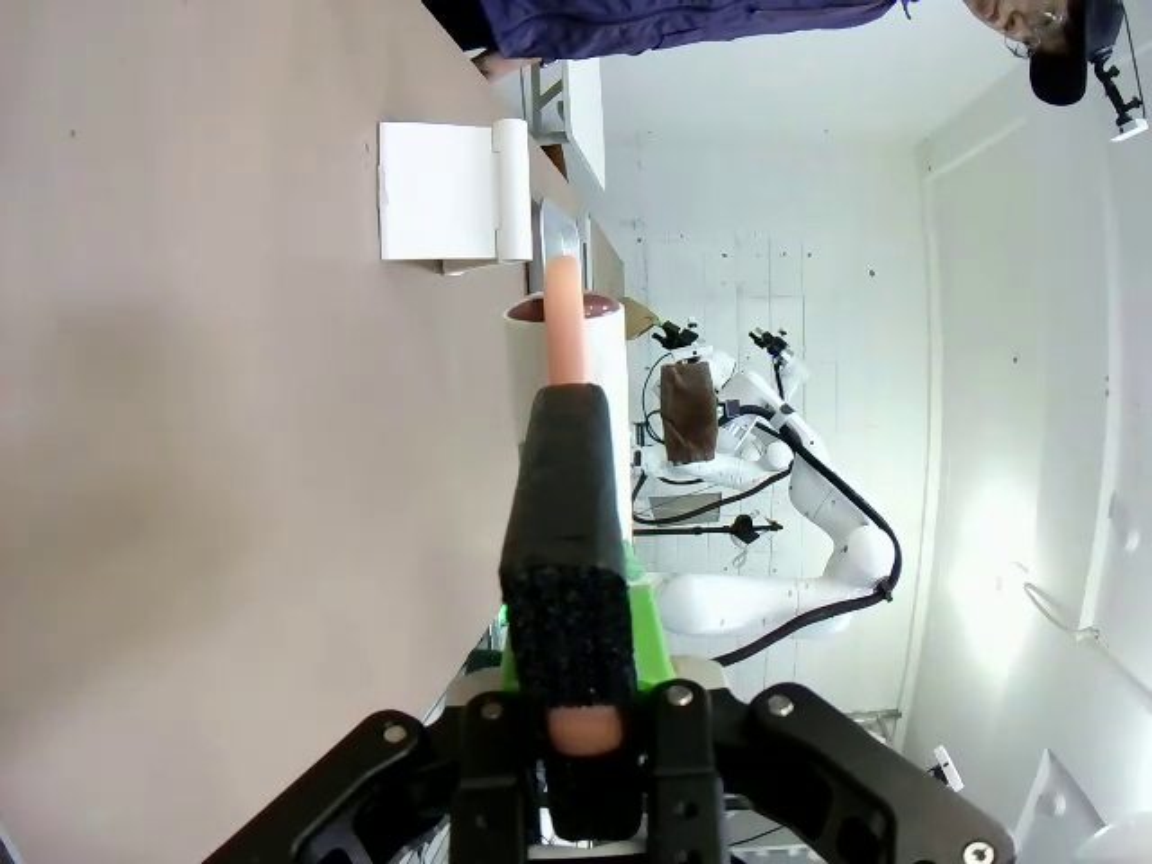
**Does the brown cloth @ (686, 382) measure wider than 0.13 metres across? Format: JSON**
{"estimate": false}

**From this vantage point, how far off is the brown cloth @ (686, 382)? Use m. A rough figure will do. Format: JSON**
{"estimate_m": 0.98}

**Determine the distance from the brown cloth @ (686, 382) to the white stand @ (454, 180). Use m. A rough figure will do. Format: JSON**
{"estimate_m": 0.61}

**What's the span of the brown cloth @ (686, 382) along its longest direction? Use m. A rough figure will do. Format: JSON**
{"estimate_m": 0.15}

